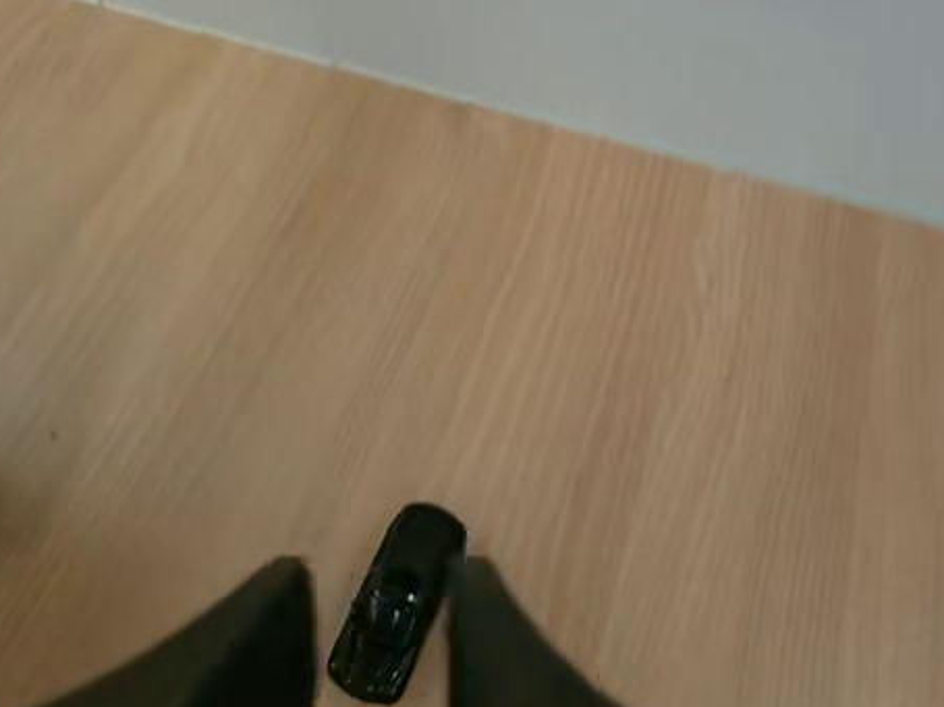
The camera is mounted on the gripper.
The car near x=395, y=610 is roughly 2.7 centimetres across.
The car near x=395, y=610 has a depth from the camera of 26.6 centimetres.
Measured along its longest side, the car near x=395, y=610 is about 6.7 centimetres.
